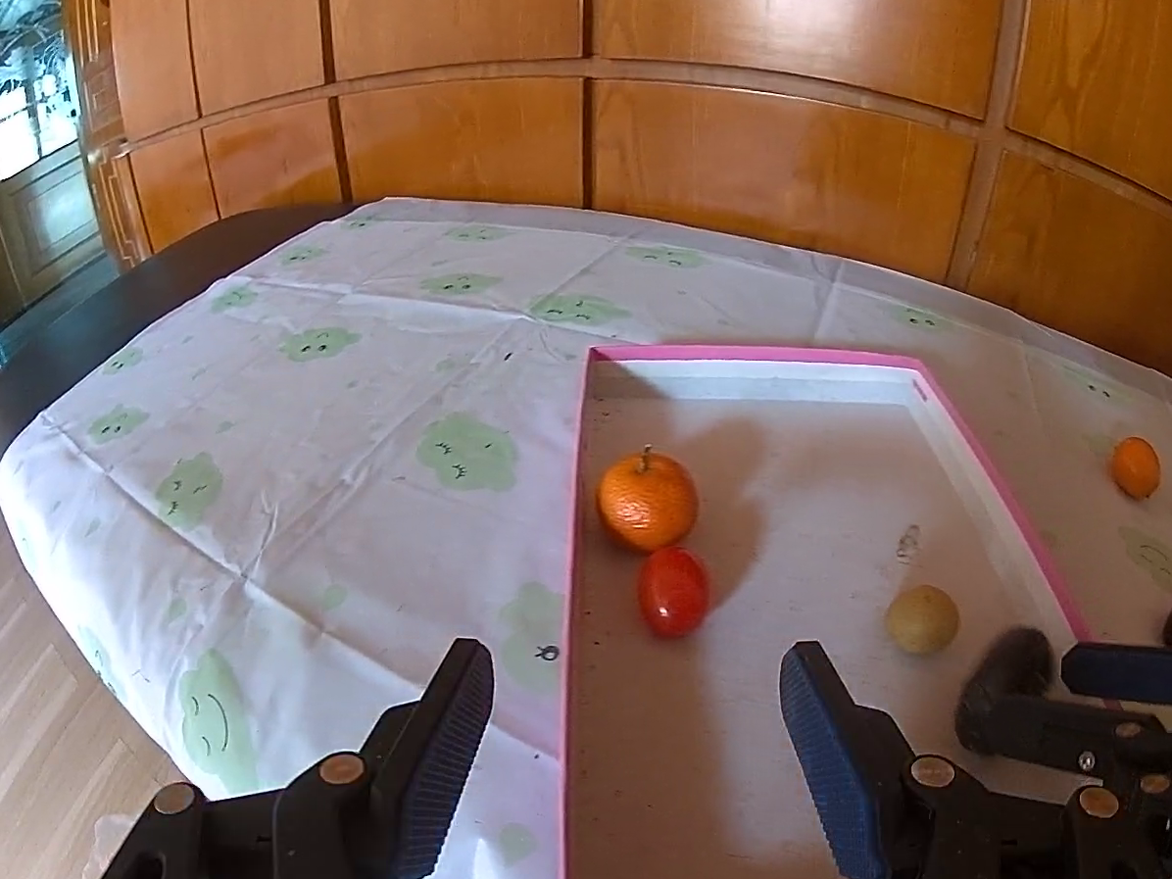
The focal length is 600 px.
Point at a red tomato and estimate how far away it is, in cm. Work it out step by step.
Pixel: (674, 584)
Edges: (673, 546), (673, 637)
Apparent size = 637 - 546 = 91 px
True size ≈ 3.2 cm
Depth = focal length * true size / apparent size = 600 * 3.2 / 91 = 21.1 cm
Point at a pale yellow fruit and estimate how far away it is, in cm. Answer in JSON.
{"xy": [919, 619], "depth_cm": 19.5}
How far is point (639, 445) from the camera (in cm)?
29.1
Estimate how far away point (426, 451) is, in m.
0.292
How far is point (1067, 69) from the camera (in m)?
0.312
